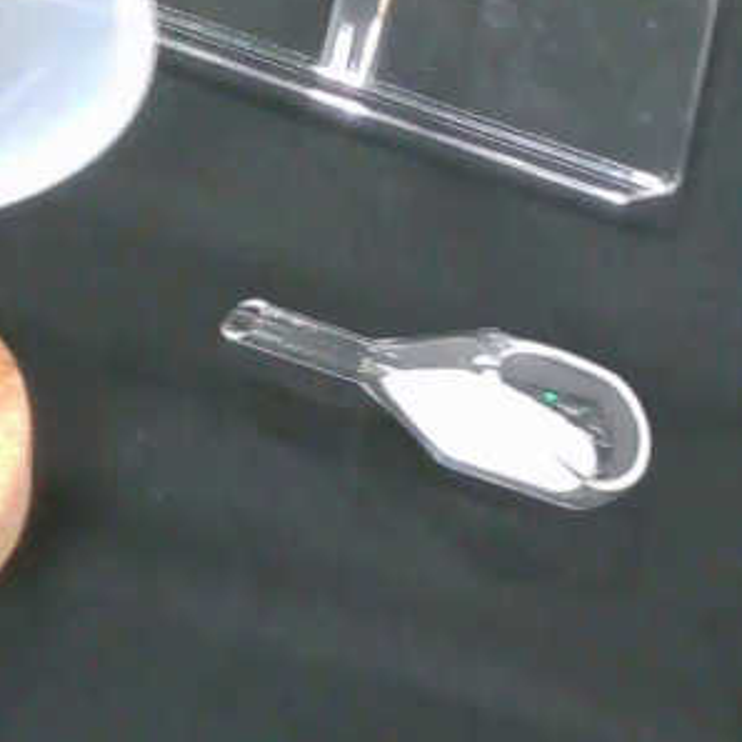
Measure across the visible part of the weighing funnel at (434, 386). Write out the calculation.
True span ≈ 10.9 cm
Edge pixels: (226, 317), (650, 458)
Apparent span = √((650 − 226)² + (458 − 317)²) = 447 px
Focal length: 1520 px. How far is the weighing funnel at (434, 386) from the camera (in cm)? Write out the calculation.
Depth = focal length × true span / apparent span = 1520 × 10.9 / 447 = 37.1 cm
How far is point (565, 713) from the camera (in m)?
0.354
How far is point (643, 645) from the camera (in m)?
0.366
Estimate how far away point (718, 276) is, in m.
0.420
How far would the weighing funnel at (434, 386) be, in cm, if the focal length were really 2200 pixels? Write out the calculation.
Depth = focal length × true span / apparent span = 2200 × 10.9 / 447 = 53.6 cm
